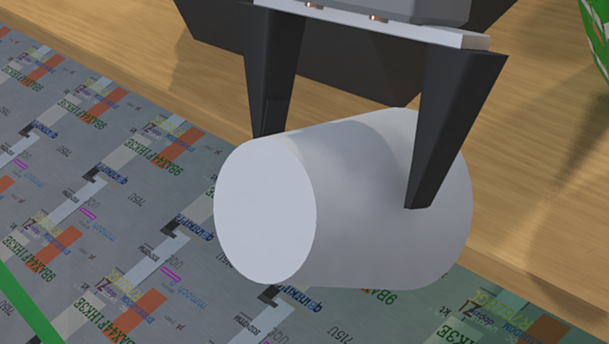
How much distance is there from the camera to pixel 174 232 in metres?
2.048

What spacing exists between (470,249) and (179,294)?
1.279 m

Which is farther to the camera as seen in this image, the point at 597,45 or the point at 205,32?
the point at 205,32

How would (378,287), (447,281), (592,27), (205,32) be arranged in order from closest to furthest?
(378,287), (592,27), (205,32), (447,281)

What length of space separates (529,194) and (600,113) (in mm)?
78

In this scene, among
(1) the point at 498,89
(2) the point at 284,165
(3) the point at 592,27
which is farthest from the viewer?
(1) the point at 498,89

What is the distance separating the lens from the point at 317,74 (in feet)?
2.835

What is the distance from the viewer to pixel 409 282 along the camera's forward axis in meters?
0.480

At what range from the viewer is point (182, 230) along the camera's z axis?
2.044m

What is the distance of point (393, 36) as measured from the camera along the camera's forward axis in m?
0.781

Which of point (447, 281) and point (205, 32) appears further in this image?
point (447, 281)

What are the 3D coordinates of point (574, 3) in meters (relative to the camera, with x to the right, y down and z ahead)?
(0.195, -0.122, 0.825)

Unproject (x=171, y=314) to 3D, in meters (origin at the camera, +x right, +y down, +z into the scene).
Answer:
(-0.220, 0.236, 1.887)

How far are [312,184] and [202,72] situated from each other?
539mm

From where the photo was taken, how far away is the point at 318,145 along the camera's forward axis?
1.435 ft

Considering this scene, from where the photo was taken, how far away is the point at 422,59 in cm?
80.6

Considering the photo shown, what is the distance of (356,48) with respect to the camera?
792 mm

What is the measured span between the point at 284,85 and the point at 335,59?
1.119 ft

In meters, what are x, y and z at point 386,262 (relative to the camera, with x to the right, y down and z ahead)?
(0.033, 0.036, 0.454)

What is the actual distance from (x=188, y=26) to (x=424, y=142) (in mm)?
588

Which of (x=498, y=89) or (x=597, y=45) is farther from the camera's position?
(x=498, y=89)

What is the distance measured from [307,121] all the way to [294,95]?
39mm

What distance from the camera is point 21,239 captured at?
221.2 cm
